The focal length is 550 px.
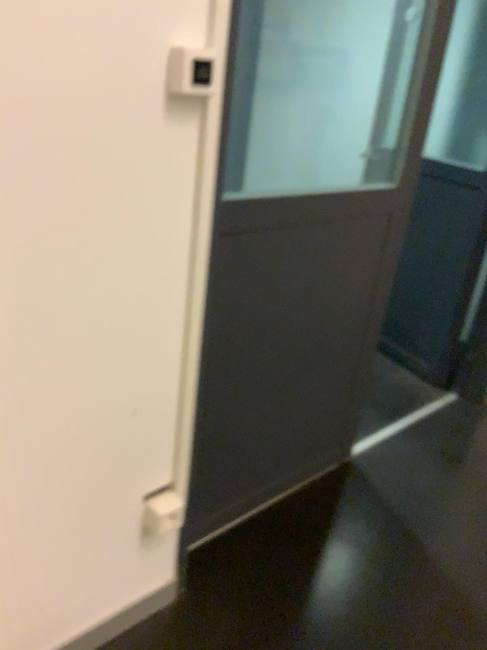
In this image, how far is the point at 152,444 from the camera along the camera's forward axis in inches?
48.3

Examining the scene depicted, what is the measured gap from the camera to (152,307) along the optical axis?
1.07 meters

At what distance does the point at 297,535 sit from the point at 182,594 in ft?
1.41

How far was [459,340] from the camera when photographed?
273cm

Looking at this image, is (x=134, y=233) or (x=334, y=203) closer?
(x=134, y=233)

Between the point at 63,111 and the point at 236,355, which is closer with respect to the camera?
the point at 63,111

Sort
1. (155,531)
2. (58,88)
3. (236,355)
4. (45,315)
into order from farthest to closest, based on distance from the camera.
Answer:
(236,355)
(155,531)
(45,315)
(58,88)

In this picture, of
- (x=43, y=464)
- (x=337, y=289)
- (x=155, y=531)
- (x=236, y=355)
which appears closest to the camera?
(x=43, y=464)

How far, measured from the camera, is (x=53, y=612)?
120 cm

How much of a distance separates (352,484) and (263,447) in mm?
477

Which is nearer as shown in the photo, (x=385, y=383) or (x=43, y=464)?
(x=43, y=464)

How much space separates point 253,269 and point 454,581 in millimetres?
1100

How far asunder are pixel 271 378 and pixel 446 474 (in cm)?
90

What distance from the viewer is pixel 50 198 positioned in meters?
0.86

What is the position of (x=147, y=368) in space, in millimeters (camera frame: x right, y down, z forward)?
(-196, 103, 1131)

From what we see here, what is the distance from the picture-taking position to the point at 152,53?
2.89ft

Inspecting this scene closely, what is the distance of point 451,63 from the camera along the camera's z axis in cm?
247

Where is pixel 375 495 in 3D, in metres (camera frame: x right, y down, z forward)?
(0.48, 0.64, 1.98)

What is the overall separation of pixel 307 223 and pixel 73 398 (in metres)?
0.77

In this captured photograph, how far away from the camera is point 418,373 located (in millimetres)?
2799

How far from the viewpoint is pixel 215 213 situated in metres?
1.12

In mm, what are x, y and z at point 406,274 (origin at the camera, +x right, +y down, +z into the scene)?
(810, -216, 2734)

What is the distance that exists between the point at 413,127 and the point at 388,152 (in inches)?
4.1
